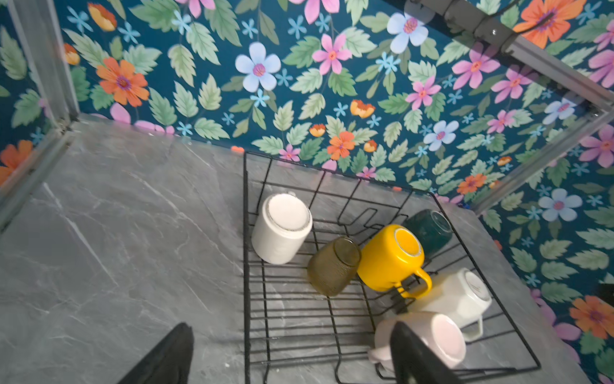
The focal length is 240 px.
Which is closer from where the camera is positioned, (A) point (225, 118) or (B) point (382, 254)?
(B) point (382, 254)

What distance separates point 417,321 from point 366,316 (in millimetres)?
117

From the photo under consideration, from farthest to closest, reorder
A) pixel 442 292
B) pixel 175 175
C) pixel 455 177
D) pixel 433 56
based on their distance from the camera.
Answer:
pixel 455 177
pixel 433 56
pixel 175 175
pixel 442 292

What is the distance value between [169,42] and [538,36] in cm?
72.8

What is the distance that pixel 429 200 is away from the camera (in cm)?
80.9

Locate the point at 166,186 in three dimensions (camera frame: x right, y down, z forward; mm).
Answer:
(-261, -10, 441)

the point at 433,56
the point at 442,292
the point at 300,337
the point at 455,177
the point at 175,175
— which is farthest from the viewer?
the point at 455,177

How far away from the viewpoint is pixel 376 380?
37.3cm

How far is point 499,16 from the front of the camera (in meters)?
0.486

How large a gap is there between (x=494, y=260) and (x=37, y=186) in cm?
104.5

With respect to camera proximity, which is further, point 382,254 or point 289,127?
point 289,127

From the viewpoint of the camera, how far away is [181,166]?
1.581 feet

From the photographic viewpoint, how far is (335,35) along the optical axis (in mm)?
470

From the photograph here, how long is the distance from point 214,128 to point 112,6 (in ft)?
0.809

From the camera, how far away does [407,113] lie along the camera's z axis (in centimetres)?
61.5

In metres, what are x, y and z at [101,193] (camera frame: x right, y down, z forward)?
(-0.336, 0.003, 0.382)

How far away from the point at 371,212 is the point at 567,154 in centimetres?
60.8

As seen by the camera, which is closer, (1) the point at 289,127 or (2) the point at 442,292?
(2) the point at 442,292

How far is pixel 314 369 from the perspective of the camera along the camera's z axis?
34.7cm

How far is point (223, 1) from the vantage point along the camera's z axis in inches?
16.00

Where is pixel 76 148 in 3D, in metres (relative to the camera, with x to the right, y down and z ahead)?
(-0.409, -0.072, 0.413)

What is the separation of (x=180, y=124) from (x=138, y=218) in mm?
239

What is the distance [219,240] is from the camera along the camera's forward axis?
0.413 metres
